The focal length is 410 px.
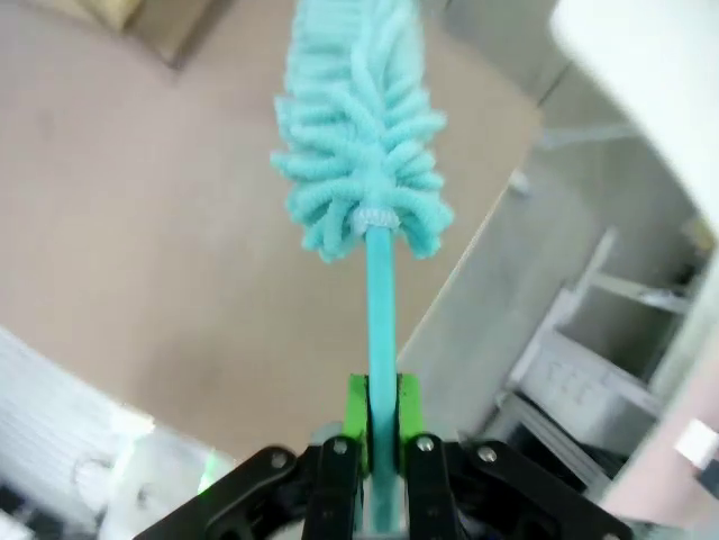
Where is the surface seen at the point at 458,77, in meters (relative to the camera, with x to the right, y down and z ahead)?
(0.118, -0.238, 0.426)

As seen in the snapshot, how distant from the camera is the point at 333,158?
0.142m

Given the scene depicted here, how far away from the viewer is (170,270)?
1.368 ft

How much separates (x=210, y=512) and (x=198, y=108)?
16.31 inches

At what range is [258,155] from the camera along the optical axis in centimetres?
40.9

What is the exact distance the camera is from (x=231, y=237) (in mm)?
421

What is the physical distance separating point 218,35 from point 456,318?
1.267m

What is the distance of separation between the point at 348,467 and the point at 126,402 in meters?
0.461

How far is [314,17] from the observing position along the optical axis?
151mm

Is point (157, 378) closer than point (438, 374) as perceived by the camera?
Yes

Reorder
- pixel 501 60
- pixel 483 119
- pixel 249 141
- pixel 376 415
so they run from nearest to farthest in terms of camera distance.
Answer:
1. pixel 376 415
2. pixel 249 141
3. pixel 483 119
4. pixel 501 60

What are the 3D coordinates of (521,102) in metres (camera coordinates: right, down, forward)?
(0.203, -0.220, 0.445)

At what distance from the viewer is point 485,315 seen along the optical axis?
1474mm

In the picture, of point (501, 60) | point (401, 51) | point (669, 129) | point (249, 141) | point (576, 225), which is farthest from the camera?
point (576, 225)

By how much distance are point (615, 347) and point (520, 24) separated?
1.466 m

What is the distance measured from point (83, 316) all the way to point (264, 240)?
245 millimetres

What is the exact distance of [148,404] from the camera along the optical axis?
442mm

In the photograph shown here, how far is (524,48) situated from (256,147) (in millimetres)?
1368

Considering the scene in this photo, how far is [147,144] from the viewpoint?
386 mm

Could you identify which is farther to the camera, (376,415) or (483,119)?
(483,119)

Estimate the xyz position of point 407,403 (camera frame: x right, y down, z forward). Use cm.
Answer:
(1.5, 3.9, 12.4)

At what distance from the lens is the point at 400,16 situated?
0.491 feet

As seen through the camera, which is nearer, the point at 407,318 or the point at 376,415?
the point at 376,415
